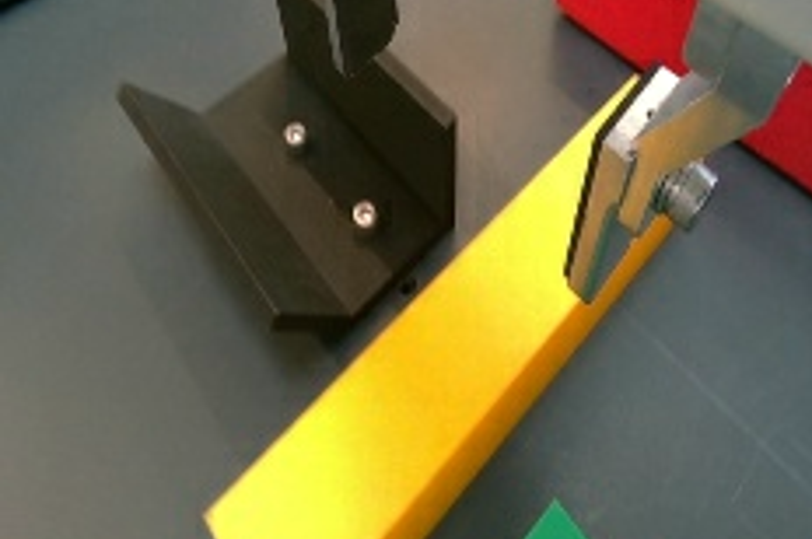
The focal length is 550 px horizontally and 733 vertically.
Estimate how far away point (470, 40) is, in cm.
29.8
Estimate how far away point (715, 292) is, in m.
0.223
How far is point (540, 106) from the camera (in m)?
0.273
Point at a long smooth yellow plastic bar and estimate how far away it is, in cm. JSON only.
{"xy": [313, 533], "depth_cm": 14.8}
